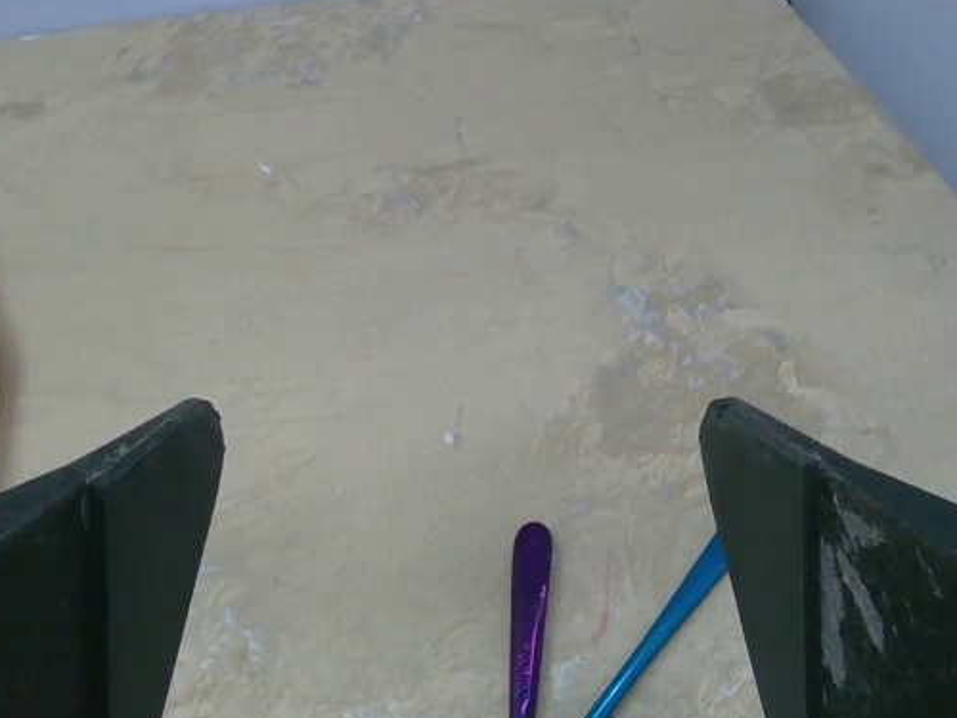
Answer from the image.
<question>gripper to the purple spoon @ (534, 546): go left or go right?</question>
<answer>right</answer>
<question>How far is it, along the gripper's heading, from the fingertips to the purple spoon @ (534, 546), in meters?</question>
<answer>0.023 m</answer>
